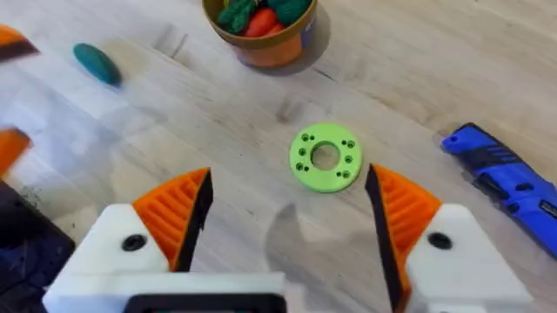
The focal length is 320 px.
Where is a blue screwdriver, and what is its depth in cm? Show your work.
Location: (510, 184)
Edge pixels: (497, 203), (530, 167)
Span in the image = sqrt((530 - 497)**2 + (203 - 167)**2) = 49 px
Physical span ~ 5.0 cm
Depth = focal length * physical span / span in the image = 320 * 5.0 / 49 = 32.7 cm
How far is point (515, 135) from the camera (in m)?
0.386
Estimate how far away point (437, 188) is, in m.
0.387
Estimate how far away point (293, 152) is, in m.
0.402
